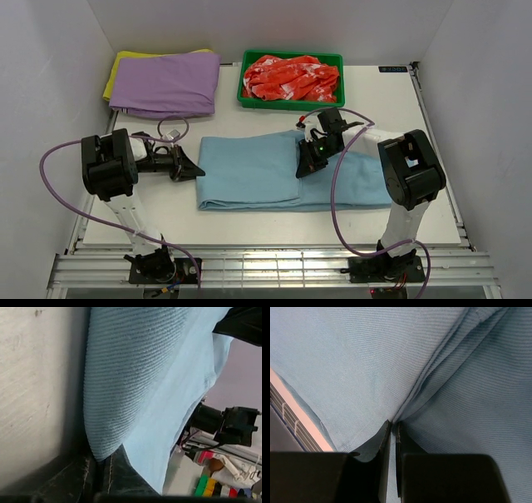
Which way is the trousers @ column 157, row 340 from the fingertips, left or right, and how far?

Right by 2.0 centimetres

